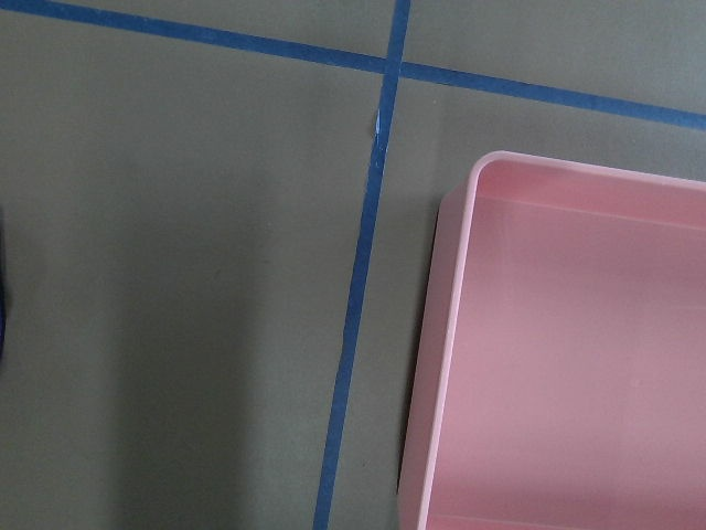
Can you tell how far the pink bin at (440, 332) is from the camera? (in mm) Around 268 mm
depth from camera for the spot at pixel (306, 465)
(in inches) Around 13.9 in
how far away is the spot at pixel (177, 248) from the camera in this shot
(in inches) Around 13.3 in
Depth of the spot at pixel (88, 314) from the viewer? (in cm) Around 33.9 cm
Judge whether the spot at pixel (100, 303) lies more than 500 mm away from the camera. No
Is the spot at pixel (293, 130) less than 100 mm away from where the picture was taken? No
